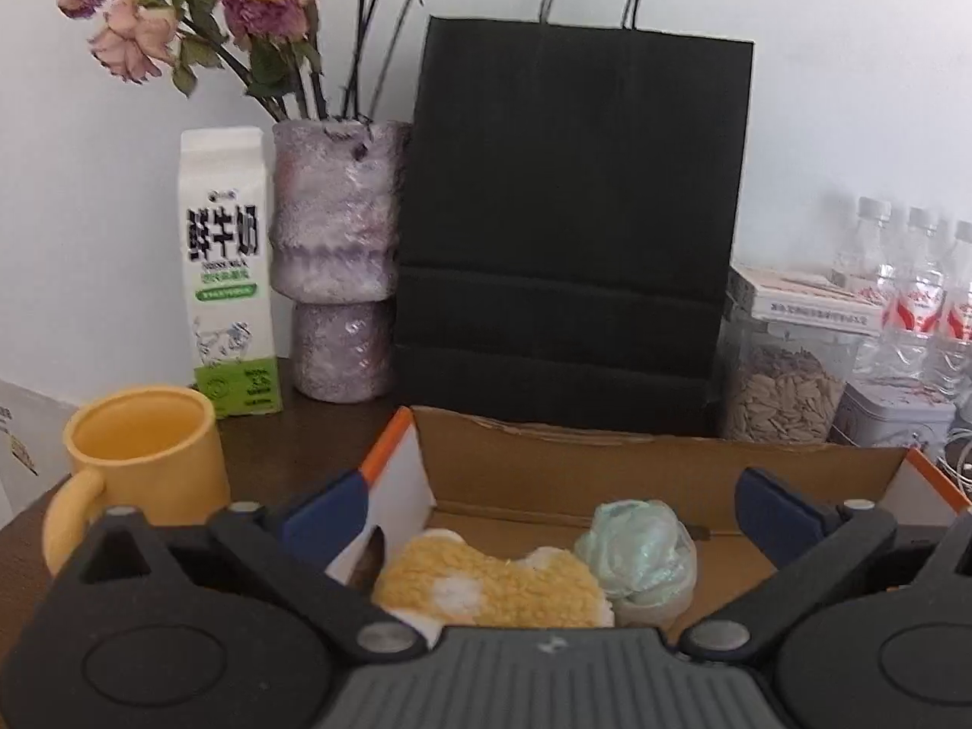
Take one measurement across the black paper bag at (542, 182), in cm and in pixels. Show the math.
True size ≈ 24.9 cm
Edge pixels: (407, 166), (735, 205)
Size in the image = √((735 - 407)² + (205 - 166)²) = 330 px
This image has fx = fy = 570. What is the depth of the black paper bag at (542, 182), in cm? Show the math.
Distance = focal length × true size / size in the image = 570 × 24.9 / 330 = 43.0 cm
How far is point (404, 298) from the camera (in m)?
0.44
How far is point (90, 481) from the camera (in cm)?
20.0
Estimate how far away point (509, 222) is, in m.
0.42
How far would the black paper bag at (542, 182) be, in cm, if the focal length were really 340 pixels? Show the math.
Distance = focal length × true size / size in the image = 340 × 24.9 / 330 = 25.7 cm
